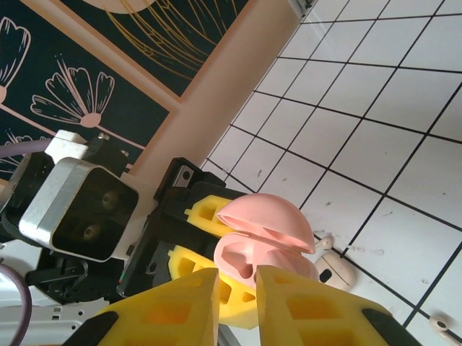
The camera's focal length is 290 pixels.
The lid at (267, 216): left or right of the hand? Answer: Right.
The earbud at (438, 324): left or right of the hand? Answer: Right.
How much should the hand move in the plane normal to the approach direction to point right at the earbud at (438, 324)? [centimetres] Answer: Right by 20.8cm and down by 19.0cm.
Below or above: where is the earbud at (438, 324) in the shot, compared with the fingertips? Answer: Below.
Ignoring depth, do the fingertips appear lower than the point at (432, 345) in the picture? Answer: No.
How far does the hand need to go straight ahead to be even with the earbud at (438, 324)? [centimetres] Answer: About 12.2cm.
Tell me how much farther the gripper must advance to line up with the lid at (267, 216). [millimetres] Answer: About 30mm.
